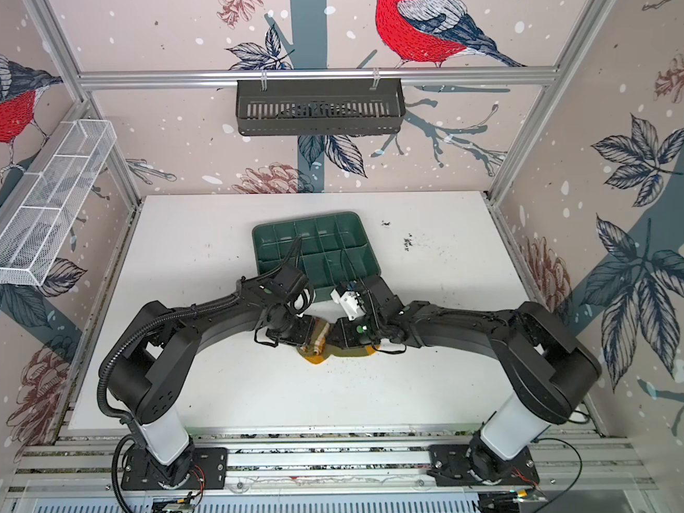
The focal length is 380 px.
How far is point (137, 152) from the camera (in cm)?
112.3
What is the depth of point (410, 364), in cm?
87.9
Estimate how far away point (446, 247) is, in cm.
110.2
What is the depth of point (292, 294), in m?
0.75
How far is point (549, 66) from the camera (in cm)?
93.8
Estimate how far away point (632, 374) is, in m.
0.75
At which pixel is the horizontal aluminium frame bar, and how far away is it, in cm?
(490, 76), 93.2 cm
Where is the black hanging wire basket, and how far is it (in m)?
(263, 107), 0.952 m
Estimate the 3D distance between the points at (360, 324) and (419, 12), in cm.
71.3
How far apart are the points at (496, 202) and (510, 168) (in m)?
0.13
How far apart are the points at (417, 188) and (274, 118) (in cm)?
53.3
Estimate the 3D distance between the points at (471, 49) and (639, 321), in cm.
68.8
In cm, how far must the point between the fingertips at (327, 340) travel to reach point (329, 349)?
2.4
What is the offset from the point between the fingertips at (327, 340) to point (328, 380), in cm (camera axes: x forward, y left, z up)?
-3.0, 0.0, -8.3
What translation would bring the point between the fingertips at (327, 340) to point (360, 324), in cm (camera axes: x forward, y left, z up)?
-10.1, -6.1, 6.2
